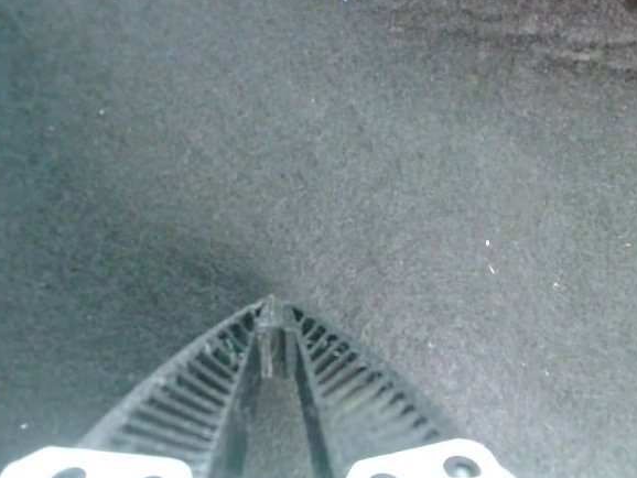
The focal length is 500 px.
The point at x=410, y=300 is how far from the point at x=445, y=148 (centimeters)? 5.0 centimeters.
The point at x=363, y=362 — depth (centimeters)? 10.4 centimeters.
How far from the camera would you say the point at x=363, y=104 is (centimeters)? 15.7 centimeters.
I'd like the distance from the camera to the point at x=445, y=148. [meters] 0.158 meters.
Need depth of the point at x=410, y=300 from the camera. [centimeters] 14.9 centimeters.
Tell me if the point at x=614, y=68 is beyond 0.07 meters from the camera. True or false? True.
